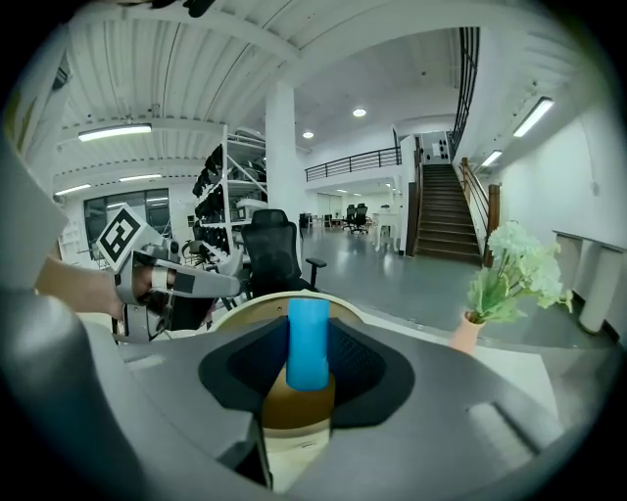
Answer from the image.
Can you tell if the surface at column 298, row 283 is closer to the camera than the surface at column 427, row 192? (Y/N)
Y.
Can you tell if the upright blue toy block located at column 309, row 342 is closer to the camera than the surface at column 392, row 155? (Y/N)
Y.
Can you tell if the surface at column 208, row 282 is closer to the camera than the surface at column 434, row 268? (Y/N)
Y.
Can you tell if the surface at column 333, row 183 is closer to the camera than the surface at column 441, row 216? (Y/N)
N.
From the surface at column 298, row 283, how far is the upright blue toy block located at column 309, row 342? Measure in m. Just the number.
1.23
